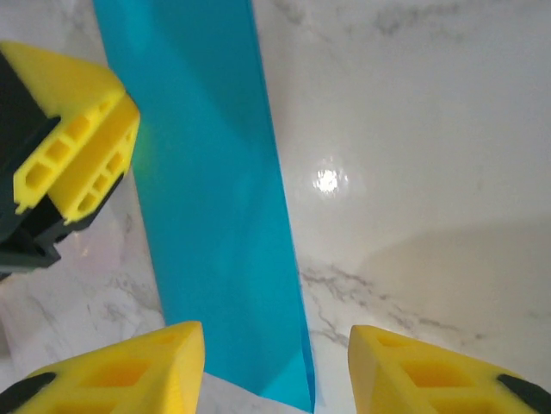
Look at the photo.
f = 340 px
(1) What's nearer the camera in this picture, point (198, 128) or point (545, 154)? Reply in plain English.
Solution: Going with point (545, 154).
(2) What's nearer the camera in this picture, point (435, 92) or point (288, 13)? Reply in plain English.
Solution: Going with point (435, 92).
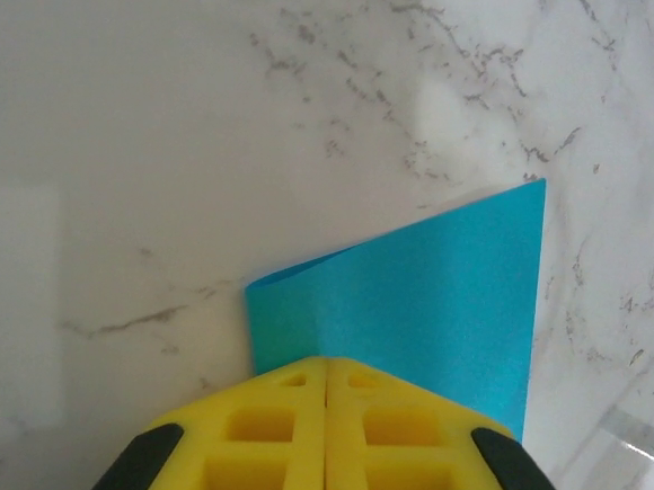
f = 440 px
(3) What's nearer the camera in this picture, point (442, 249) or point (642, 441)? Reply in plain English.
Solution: Going with point (442, 249).
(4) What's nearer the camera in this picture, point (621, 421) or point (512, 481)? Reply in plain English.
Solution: Going with point (512, 481).
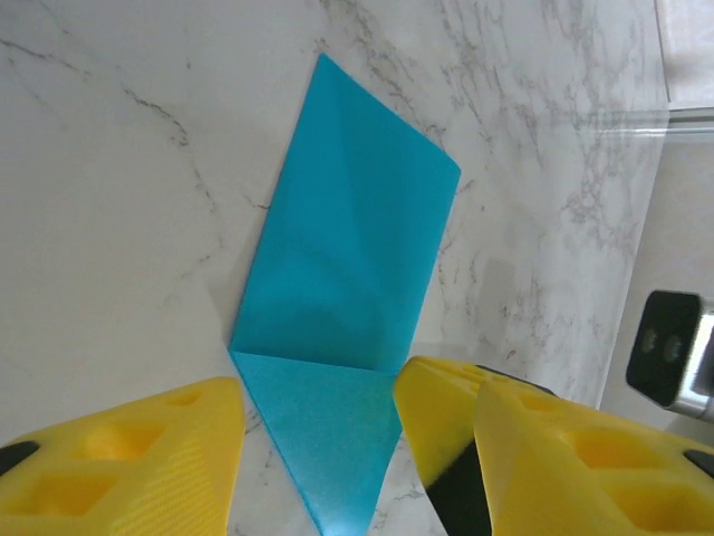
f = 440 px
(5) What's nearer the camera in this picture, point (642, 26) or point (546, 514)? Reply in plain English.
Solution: Going with point (546, 514).
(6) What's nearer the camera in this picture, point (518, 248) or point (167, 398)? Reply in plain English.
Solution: Going with point (167, 398).
